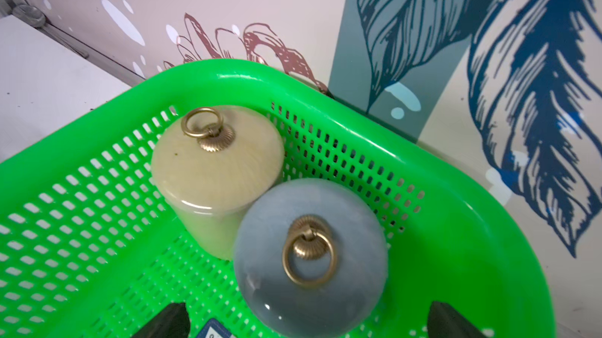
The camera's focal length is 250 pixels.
[INFO] the green basket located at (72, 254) lateral offset from jaws: 0.16 meters to the left
[INFO] range to the blue canister from gripper tips: 0.03 meters
